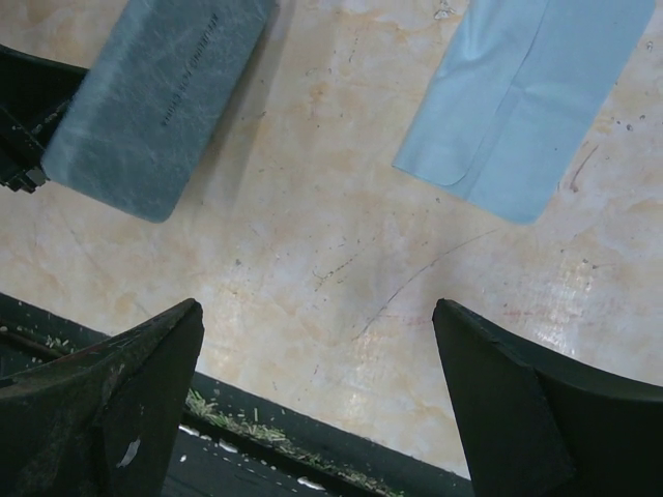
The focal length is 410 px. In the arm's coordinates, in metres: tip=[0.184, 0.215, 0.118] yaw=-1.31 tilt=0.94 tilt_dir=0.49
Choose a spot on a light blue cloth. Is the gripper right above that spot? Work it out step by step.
Light blue cloth: at (525, 77)
Spot straight below the gripper: (376, 290)
Offset right in the picture ≈ 0.086 m
Offset up in the picture ≈ 0.122 m
Picture right, in the arm's axes = (cos(yaw), sin(yaw)) = (cos(-1.31), sin(-1.31)) = (0.258, -0.966)
Picture up, in the arm's axes = (-sin(yaw), cos(yaw)) = (0.966, 0.258)
Move = offset right × picture right + offset up × picture up = 0.086 × (0.258, -0.966) + 0.122 × (0.966, 0.258) = (0.140, -0.052) m
Target = tip + move = (0.184, 0.215) + (0.140, -0.052) = (0.324, 0.163) m
Length of the move = √(0.140² + (-0.052)²) = 0.149 m
Lined up (within 0.02 m)? 0.149 ≥ 0.02, so no
